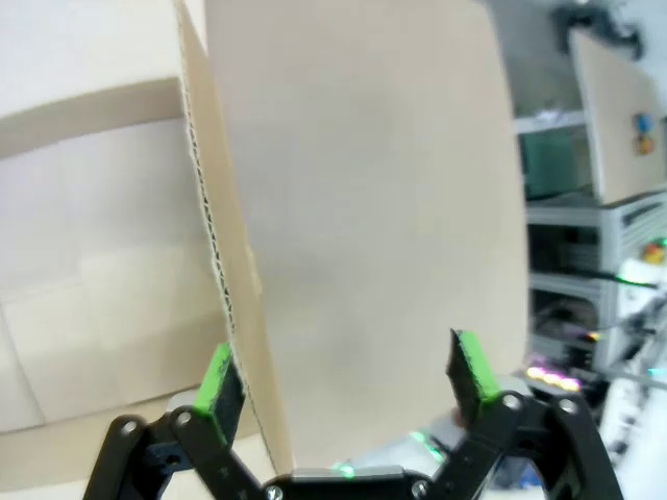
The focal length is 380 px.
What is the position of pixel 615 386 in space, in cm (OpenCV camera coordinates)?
(100.5, 45.4, 103.9)

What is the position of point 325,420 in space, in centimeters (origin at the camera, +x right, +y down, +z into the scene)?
(-0.9, 18.3, 40.8)

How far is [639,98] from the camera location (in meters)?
1.118

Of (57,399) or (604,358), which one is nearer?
(57,399)

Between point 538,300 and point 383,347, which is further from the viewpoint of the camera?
point 538,300

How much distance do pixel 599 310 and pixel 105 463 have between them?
4.656 ft

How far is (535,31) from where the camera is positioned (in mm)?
1695

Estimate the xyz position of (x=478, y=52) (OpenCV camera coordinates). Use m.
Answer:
(0.208, -0.297, 0.462)

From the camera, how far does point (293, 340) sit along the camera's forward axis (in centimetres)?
38.0

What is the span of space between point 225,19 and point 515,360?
0.618 meters

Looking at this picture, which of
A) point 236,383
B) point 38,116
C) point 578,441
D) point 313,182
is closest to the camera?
point 578,441

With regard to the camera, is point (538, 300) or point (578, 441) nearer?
point (578, 441)

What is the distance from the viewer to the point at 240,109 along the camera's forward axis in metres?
0.330

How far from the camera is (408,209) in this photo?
426mm

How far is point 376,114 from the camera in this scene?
396 millimetres

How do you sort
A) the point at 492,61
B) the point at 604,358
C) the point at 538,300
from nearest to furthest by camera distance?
the point at 492,61 < the point at 604,358 < the point at 538,300

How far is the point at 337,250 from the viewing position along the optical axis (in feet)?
1.285

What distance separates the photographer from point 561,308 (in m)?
1.623

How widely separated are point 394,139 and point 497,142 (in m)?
0.184

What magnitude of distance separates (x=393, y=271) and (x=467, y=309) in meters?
0.139

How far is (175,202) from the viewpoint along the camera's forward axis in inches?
12.09

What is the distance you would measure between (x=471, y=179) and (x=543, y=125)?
3.102 ft

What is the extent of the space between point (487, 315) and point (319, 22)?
435mm
